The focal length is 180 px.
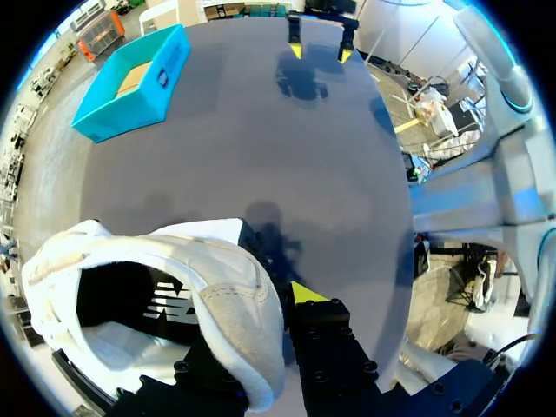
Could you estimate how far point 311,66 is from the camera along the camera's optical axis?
0.43 m

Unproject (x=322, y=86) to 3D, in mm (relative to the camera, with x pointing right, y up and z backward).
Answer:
(131, 358, -419)

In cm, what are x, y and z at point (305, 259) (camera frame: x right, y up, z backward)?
(5.8, -9.4, -35.9)

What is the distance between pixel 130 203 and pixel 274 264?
1.203ft

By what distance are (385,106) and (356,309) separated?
1.930 feet

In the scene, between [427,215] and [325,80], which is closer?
[325,80]

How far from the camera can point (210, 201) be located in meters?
0.36

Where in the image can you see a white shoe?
(156, 278)

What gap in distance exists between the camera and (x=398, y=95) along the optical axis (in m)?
1.42

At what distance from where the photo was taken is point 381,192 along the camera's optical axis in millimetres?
393

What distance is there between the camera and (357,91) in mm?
430

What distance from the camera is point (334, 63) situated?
0.44 meters

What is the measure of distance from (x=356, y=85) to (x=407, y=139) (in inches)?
54.67

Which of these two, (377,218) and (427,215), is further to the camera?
(427,215)

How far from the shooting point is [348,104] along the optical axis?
41.8 centimetres

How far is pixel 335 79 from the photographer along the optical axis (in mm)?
429

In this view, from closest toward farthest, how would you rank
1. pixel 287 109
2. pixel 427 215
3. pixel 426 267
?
pixel 287 109, pixel 427 215, pixel 426 267

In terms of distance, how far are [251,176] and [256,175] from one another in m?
0.01
